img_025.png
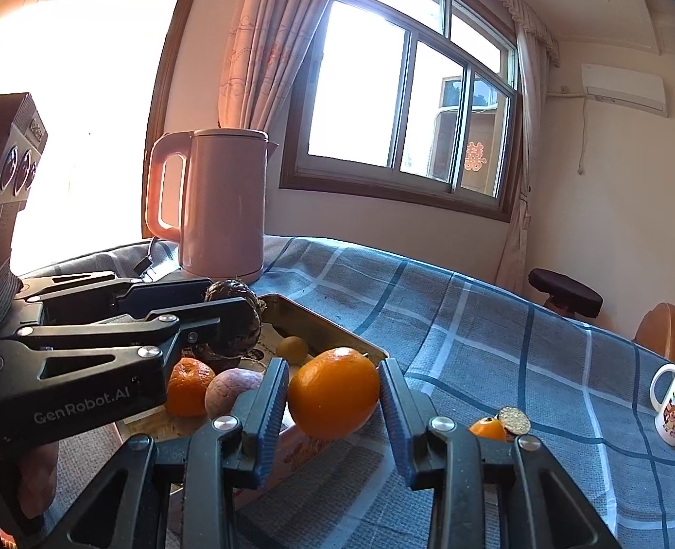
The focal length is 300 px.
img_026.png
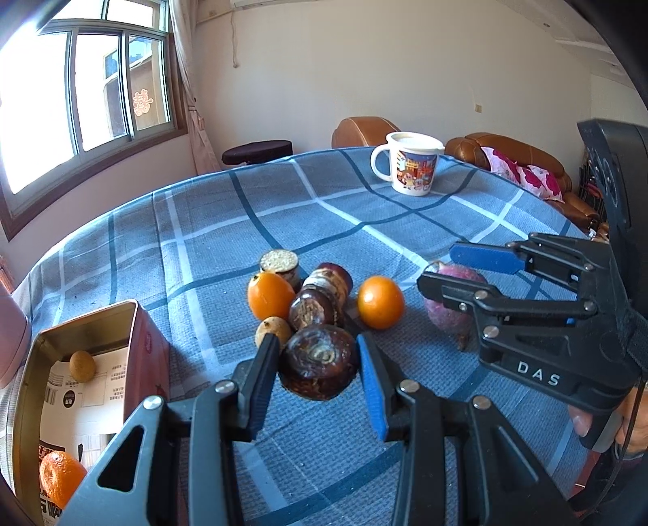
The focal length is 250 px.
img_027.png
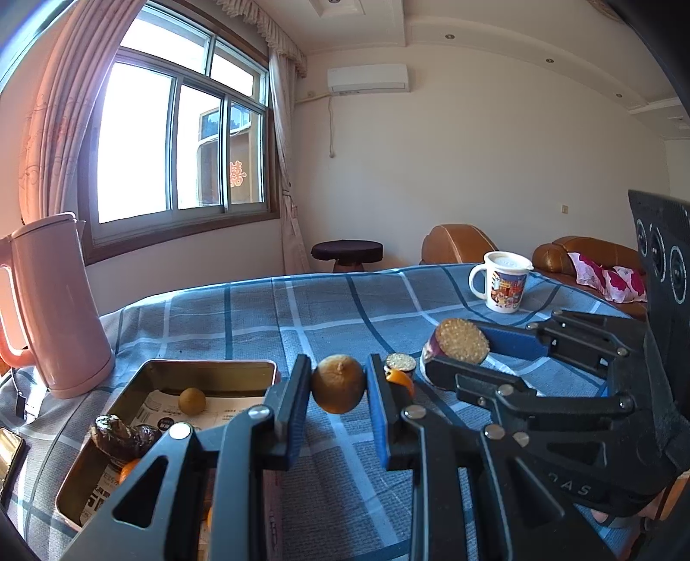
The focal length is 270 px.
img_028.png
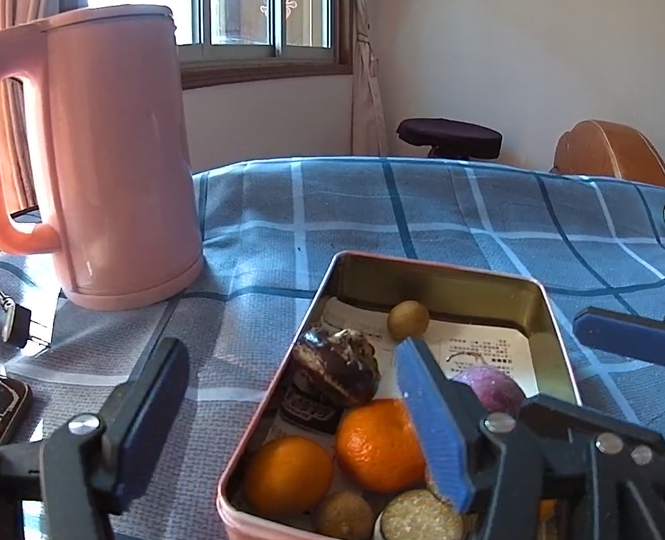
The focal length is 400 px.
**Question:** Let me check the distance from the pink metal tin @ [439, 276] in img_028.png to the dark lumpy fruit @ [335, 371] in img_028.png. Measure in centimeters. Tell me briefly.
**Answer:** Roughly 13.3 cm in a straight line.

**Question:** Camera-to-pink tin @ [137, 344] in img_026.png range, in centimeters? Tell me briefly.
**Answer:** Approximately 12.0 cm.

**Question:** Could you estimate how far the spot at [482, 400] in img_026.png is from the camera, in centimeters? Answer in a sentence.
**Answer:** It's 6.2 cm away.

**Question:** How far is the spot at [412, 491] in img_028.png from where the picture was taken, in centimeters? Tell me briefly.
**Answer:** Around 14.0 cm.

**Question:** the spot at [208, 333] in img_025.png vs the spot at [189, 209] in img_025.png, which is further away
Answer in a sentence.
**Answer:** The spot at [189, 209] in img_025.png is the more distant one.

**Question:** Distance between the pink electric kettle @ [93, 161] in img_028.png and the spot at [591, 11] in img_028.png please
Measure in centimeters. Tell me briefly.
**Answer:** Best guess: 268.4 cm.

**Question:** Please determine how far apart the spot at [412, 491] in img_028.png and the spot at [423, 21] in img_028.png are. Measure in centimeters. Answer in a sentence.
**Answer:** My estimate is 265.8 cm.

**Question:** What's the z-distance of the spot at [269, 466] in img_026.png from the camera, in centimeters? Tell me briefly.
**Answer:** Looks like 10.4 cm.

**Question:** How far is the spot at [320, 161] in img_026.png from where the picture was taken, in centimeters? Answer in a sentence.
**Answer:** I'd estimate 39.1 cm.

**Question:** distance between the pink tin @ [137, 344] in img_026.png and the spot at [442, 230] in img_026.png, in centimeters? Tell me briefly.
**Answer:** Roughly 34.3 cm in a straight line.

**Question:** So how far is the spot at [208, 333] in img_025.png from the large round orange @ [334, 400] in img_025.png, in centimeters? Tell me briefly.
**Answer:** Estimated: 5.9 cm.

